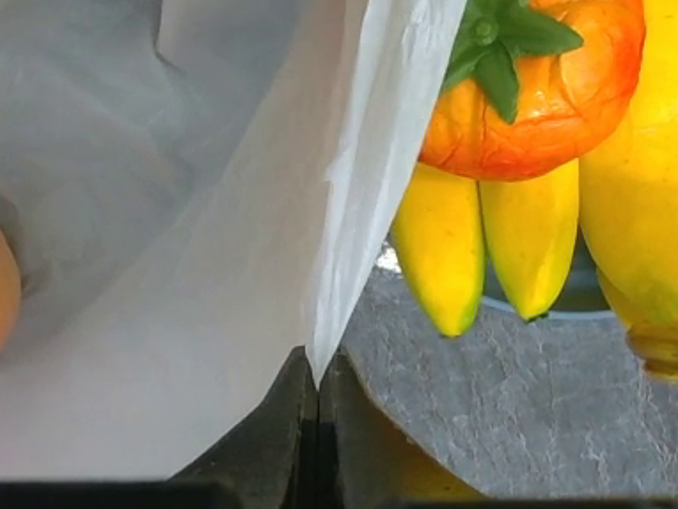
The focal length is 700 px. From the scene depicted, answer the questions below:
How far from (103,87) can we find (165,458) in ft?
0.454

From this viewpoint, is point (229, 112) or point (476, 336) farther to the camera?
point (476, 336)

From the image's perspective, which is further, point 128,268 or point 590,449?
point 590,449

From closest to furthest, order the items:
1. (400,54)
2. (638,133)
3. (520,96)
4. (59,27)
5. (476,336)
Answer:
(400,54), (520,96), (638,133), (59,27), (476,336)

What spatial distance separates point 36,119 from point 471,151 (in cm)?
16.5

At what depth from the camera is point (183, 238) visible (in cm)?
25.8

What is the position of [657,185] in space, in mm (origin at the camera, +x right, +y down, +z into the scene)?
(104, -23, 230)

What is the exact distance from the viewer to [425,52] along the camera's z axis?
13.2 centimetres

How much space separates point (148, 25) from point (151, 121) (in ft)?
0.111

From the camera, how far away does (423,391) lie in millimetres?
313

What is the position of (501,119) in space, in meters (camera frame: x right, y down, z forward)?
(0.040, -0.033, 0.173)

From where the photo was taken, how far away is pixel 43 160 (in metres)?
0.260

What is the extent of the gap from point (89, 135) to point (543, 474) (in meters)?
0.246

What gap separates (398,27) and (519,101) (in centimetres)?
5.2

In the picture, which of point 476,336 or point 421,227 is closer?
point 421,227

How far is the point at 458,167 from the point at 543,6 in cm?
4.5

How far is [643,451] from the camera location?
31.5 cm

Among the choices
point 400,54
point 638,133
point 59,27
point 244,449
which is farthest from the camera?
point 59,27

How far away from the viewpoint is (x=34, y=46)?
24.9 cm

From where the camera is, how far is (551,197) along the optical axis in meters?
0.231

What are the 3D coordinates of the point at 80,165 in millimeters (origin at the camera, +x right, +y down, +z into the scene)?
(-97, -33, 261)

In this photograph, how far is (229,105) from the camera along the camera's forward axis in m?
0.254

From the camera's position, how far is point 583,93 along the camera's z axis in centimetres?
17.0
